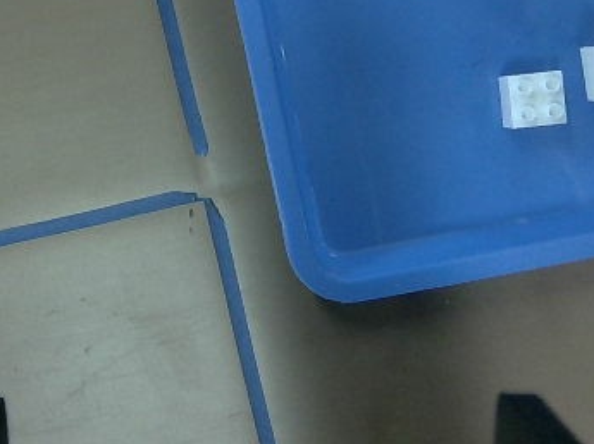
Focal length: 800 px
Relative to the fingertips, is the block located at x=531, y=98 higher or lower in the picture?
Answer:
In the picture, the block located at x=531, y=98 appears higher than the fingertips.
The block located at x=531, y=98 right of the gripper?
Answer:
yes
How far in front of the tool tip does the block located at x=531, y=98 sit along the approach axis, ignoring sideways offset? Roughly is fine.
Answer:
Ignoring sideways offset, the block located at x=531, y=98 is ahead of the fingertips along the gripper's pointing direction by 13 inches.
